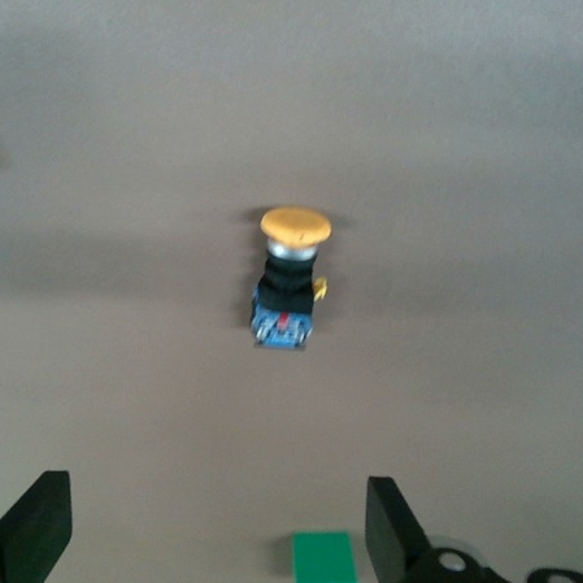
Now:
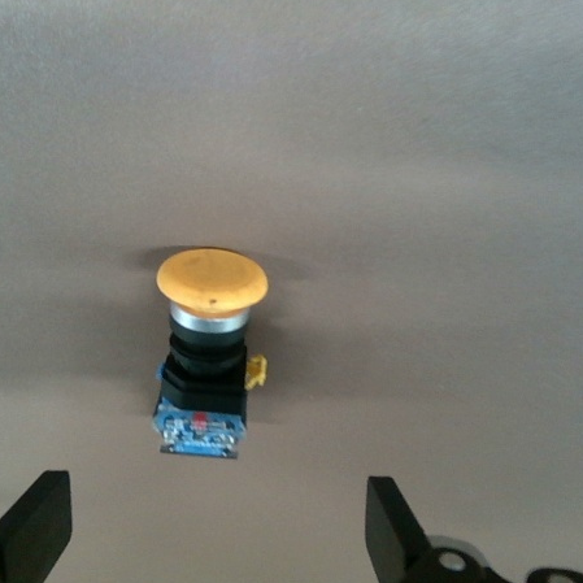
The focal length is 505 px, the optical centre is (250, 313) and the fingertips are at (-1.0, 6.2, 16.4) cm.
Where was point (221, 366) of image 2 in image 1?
[298, 283]
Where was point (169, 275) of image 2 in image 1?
[271, 221]
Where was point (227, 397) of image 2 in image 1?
[302, 304]
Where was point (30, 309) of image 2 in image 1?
[154, 251]
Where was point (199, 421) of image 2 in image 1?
[282, 320]
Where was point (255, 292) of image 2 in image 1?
[325, 232]
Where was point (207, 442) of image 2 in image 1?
[286, 337]
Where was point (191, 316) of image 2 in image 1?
[282, 248]
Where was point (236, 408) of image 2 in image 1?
[308, 311]
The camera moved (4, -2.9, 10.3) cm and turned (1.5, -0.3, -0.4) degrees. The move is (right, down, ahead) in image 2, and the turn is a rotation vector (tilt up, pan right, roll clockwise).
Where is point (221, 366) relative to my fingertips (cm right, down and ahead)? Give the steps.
In image 1: (298, 283)
Lens distortion: small
With the camera's turn undone = (298, 283) rotated by (-1.5, 0.3, 0.4) degrees = (301, 297)
Disparity in x = 301 − 221 = 80 px
Pixels from centre = 301 − 250 = 51 px
Depth = (focal length × move right − pixels from centre × move ahead) / disparity = (505 × 4 − 51 × 10.3) / 80 = (2020 − 525.3) / 80 = 1494.7 / 80 = 18.7 cm
Right of the camera = (x − centre x) × depth / focal length = (221 − 250) × 18.7 / 505 = -1.1 cm
Down from the camera = (y − centre y) × depth / focal length = (366 − 313) × 18.7 / 505 = 2.0 cm
From the fingertips = (right, down, depth) − fingertips = (-1.1, 2.0, 18.7) − (-1.0, 6.2, 16.4) = (-0.1, -4.2, 2.3) cm
Would the fingertips close on that exact spot? no
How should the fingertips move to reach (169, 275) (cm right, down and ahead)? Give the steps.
In image 1: (271, 221)
Lens distortion: small
With the camera's turn undone = (271, 221) rotated by (-1.5, 0.3, 0.4) degrees = (274, 235)
Disparity in x = 274 − 169 = 105 px
Pixels from centre = 274 − 250 = 24 px
Depth = (focal length × move right − pixels from centre × move ahead) / disparity = (505 × 4 − 24 × 10.3) / 105 = (2020 − 247.2) / 105 = 1772.8 / 105 = 16.9 cm
Right of the camera = (x − centre x) × depth / focal length = (169 − 250) × 16.9 / 505 = -2.7 cm
Down from the camera = (y − centre y) × depth / focal length = (275 − 313) × 16.9 / 505 = -1.3 cm
From the fingertips = (right, down, depth) − fingertips = (-2.7, -1.3, 16.9) − (-1.0, 6.2, 16.4) = (-1.7, -7.5, 0.5) cm
Would the fingertips close on that exact spot? no
